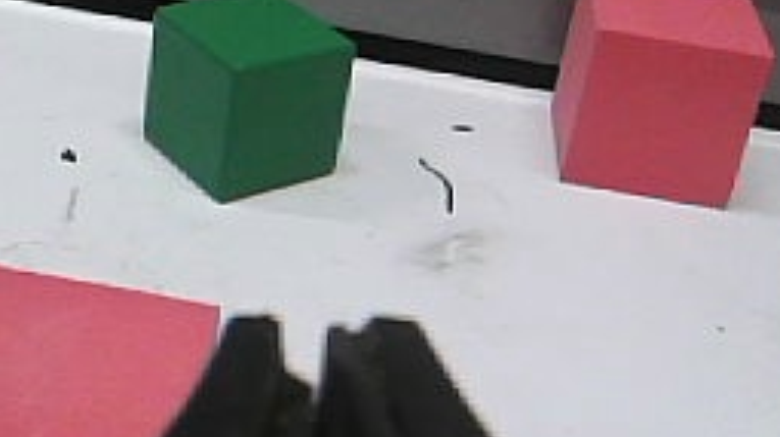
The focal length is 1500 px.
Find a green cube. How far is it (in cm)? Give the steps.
Position in the image: (252, 74)
Edges: (147, 85), (342, 104)
Span in pixels = sqrt((342 - 147)^2 + (104 - 85)^2) = 196 px
Physical span: about 6.4 cm
Distance = focal length * physical span / span in pixels = 1500 * 6.4 / 196 = 49.0 cm
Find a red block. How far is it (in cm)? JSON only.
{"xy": [35, 389], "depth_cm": 29.2}
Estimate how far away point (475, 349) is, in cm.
43.0
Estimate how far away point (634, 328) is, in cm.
45.2
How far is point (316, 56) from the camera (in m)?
0.47
